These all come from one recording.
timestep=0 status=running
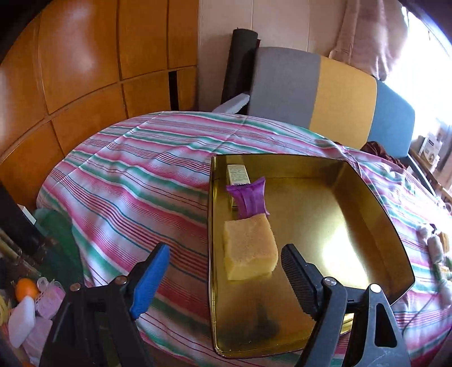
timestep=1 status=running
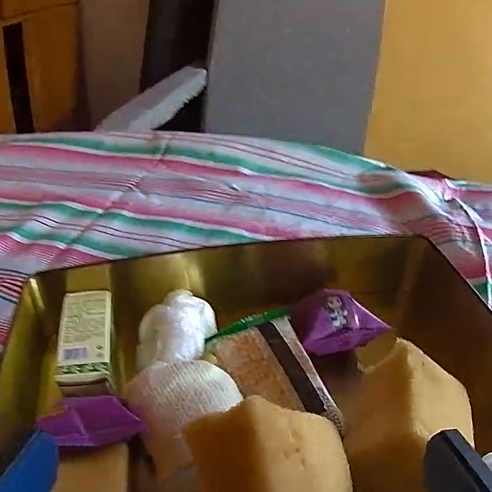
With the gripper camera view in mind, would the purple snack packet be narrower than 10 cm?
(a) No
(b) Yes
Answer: (b) Yes
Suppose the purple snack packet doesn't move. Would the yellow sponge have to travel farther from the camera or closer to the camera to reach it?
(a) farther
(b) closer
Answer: (a) farther
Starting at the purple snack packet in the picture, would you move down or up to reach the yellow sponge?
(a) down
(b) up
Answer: (a) down
